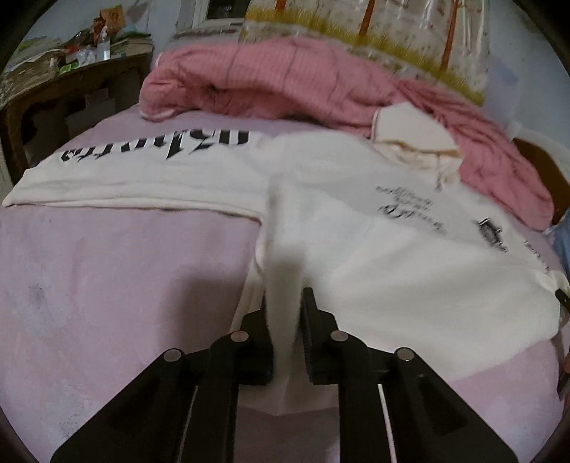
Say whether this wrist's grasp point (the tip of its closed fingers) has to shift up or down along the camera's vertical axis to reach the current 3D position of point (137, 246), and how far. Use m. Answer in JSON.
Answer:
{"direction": "up", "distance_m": 0.028}

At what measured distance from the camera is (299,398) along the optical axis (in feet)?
0.290

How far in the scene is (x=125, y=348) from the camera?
8.9 centimetres

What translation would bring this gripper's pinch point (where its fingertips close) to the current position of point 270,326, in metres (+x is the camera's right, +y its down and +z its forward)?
(-0.006, 0.006, -0.035)

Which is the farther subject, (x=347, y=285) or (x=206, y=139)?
(x=206, y=139)

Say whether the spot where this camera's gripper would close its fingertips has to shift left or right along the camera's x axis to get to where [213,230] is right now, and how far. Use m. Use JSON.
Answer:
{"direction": "left", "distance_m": 0.056}

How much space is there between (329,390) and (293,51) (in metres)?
0.526

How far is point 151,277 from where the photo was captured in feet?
0.416

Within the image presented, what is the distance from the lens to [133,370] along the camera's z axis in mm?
82

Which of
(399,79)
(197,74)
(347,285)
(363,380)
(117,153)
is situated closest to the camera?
(363,380)

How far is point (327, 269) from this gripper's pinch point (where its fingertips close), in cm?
3.7

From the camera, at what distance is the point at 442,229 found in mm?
241

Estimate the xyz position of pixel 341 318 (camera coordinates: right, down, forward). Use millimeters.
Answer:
(36, 51, 128)

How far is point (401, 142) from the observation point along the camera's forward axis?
406 mm

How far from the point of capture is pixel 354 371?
5.7 centimetres

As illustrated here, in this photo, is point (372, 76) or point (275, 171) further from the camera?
point (372, 76)

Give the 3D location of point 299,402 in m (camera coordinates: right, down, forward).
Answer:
(0.008, 0.083, 0.088)

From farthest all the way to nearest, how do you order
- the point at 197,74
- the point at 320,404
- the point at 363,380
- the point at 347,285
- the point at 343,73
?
the point at 343,73
the point at 197,74
the point at 347,285
the point at 320,404
the point at 363,380

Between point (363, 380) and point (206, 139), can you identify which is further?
point (206, 139)

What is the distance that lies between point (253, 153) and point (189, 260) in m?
0.172

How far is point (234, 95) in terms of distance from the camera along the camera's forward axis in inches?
15.08

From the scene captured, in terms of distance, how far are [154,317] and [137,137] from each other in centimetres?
33.5

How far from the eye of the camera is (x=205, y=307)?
0.402ft

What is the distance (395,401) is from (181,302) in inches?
4.85

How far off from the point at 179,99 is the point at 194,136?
0.676 feet

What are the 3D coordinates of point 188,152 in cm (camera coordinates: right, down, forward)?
(-12.0, -10.7, 24.3)

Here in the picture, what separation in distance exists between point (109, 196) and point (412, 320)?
295 millimetres
